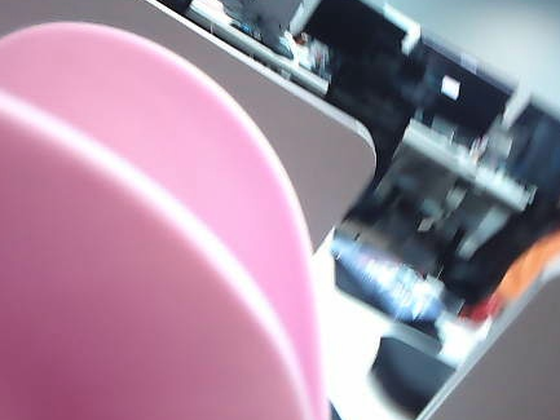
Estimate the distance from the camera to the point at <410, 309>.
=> 1.079 metres
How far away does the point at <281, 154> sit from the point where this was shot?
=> 0.516 metres
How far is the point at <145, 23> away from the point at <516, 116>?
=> 4.199 metres
